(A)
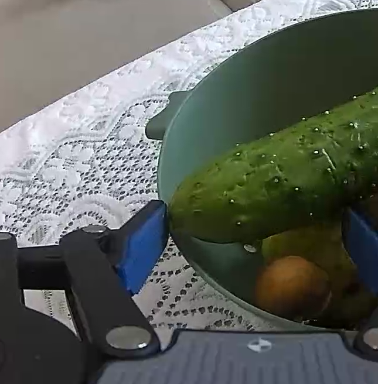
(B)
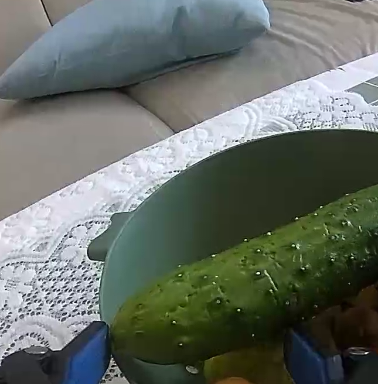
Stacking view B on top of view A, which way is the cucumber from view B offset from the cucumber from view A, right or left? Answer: left
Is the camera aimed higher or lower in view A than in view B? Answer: lower
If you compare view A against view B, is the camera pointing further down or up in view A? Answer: down
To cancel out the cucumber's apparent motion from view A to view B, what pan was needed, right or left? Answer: left
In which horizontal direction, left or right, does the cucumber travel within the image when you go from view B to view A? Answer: right
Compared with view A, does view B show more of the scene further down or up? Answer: up
